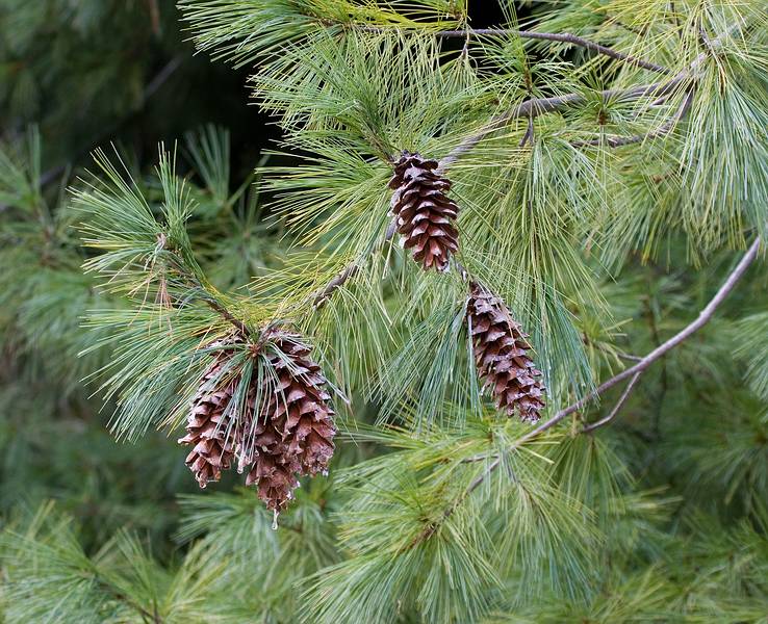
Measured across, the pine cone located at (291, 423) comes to 2.4 inches.
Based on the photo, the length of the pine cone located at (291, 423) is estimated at 5.3 inches.
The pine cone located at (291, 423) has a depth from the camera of 42.6 inches.
